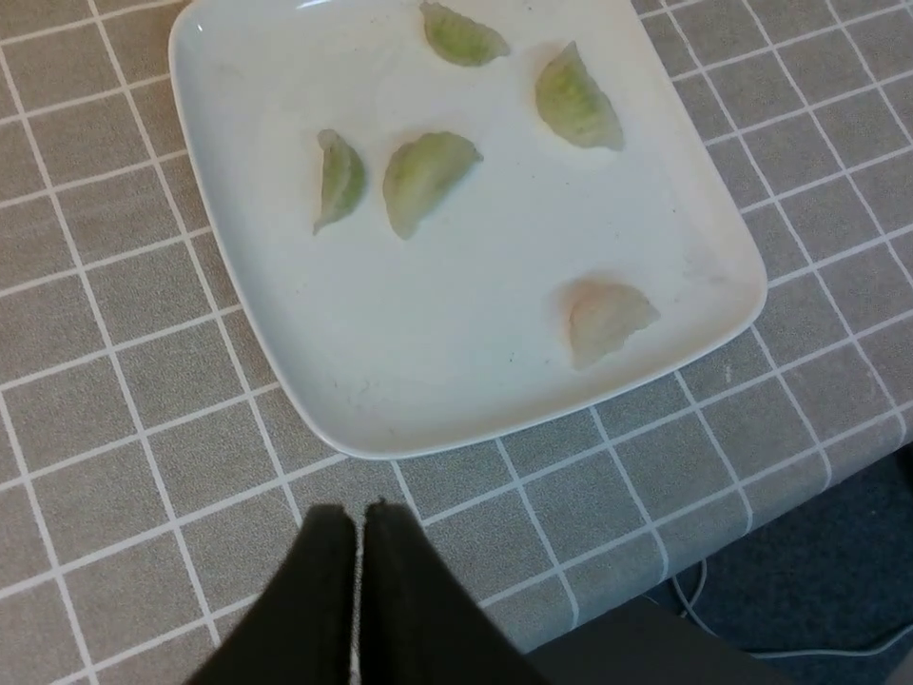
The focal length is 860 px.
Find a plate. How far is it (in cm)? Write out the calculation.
Pixel: (263, 238)
Opposite edges: (226, 263), (679, 98)
Apparent span = √((679 − 226)² + (263 − 98)²) = 482 px
Real span ≈ 23.5 cm
Depth = focal length × real span / apparent span = 860 × 23.5 / 482 = 41.9 cm
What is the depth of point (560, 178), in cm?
41.4
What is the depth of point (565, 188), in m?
0.41
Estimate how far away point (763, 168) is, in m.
0.45
